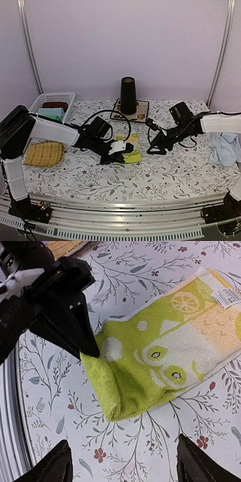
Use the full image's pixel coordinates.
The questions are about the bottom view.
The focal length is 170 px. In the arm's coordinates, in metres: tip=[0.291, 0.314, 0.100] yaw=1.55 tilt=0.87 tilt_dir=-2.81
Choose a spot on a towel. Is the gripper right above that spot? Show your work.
Towel: at (181, 351)
Where the gripper would land: (156, 434)
Error right in the image ≈ 0.037 m
Error up in the image ≈ 0.087 m
Image right, in the arm's axes = (cos(yaw), sin(yaw)) = (cos(1.55), sin(1.55)) = (0.021, 1.000)
Image up, in the arm's axes = (-sin(yaw), cos(yaw)) = (-1.000, 0.021)
Move = error right × image right + error up × image up = 0.037 × (0.021, 1.000) + 0.087 × (-1.000, 0.021) = (-0.086, 0.039) m
Target = tip + move = (0.291, 0.314) + (-0.086, 0.039) = (0.205, 0.353) m
Distance to move = √((-0.086)² + 0.039²) = 0.094 m
Lined up (within 0.02 m)? 0.094 ≥ 0.02, so no
